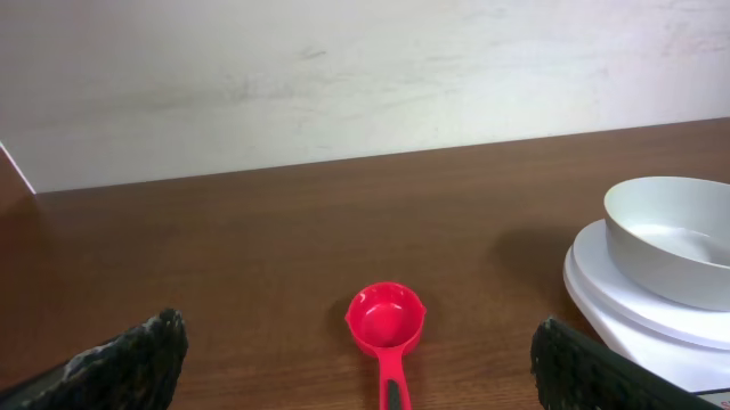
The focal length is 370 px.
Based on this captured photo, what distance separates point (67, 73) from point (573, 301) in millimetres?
717

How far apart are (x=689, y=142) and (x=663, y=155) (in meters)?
0.073

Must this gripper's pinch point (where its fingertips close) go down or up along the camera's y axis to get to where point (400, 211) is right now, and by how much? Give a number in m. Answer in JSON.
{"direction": "up", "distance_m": 0.027}

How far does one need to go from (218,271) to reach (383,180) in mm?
260

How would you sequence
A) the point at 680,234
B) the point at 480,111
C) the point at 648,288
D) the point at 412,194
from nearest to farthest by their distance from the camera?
1. the point at 648,288
2. the point at 680,234
3. the point at 412,194
4. the point at 480,111

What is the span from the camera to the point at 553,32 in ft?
1.787

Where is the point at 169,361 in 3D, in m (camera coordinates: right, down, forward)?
(-0.047, 0.037, 0.087)

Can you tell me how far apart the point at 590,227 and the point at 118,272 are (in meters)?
0.493

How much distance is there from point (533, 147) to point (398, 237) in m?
0.322

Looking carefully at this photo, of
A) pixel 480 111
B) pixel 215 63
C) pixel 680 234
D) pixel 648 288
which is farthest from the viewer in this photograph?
pixel 480 111

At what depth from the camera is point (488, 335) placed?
293mm

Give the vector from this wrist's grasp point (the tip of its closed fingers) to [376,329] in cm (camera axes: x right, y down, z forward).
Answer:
(1.0, 6.6, 20.2)

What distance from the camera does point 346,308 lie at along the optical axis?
0.334 meters

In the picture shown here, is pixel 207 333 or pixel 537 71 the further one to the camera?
pixel 537 71

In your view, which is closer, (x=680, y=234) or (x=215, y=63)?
(x=680, y=234)

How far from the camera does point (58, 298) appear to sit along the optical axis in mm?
384

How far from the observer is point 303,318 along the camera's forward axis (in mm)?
328

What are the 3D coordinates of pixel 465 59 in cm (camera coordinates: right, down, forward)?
(15.2, -22.1, 56.0)

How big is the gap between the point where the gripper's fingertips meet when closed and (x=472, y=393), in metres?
0.199

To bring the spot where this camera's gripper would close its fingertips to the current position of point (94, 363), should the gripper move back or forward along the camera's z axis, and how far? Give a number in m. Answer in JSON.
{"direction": "back", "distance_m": 0.029}

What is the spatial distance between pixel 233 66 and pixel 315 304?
0.395 m

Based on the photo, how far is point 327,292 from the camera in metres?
0.354

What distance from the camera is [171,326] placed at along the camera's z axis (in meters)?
0.088

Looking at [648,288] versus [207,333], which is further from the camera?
[207,333]

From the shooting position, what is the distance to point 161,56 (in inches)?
21.17

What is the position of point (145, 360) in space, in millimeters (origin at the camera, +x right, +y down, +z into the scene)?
(-47, 33, 78)

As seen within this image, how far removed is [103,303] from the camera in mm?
372
